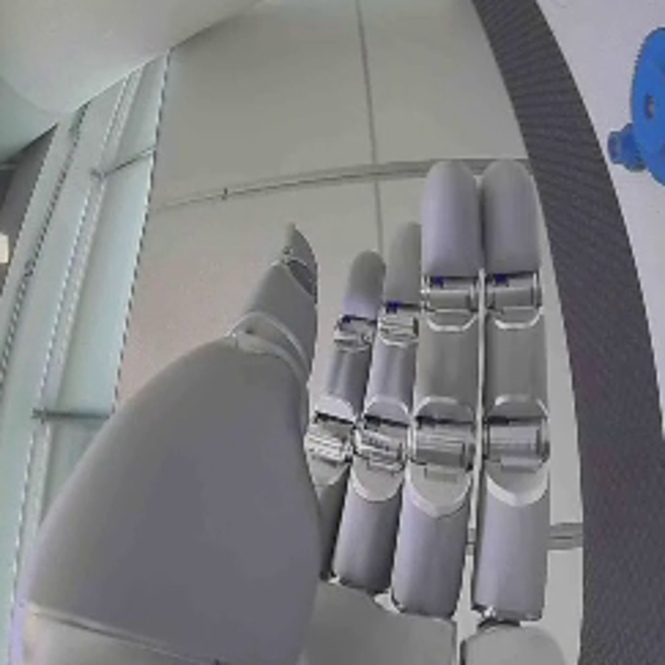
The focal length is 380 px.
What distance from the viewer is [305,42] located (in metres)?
1.263

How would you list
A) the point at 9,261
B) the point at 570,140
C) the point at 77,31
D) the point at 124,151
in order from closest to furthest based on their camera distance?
the point at 570,140
the point at 77,31
the point at 9,261
the point at 124,151

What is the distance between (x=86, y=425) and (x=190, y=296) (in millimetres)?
796

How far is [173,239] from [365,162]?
2.142ft

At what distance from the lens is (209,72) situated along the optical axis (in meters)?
1.354

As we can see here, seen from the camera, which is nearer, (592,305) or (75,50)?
(592,305)

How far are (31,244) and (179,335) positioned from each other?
1098mm

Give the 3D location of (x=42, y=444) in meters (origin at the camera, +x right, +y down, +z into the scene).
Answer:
(-1.378, 0.425, 1.402)

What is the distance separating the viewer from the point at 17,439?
1.320 metres

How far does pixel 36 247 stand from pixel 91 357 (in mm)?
561

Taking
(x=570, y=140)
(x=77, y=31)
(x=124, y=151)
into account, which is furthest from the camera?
(x=124, y=151)

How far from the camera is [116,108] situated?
73.68 inches

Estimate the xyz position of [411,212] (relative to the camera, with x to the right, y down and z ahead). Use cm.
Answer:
(21.8, -25.9, 99.7)

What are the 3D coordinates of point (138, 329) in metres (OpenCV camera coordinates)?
(-0.632, -0.013, 1.114)

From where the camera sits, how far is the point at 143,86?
177.1 cm

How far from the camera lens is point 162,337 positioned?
1081 millimetres

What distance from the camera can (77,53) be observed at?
1080 mm

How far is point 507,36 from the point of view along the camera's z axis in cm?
37.9

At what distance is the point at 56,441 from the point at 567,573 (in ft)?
6.448

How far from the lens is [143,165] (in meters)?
1.633

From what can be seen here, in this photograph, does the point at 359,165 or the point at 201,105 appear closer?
the point at 359,165

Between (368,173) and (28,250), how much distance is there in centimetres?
158.5

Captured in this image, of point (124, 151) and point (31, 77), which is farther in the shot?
point (124, 151)
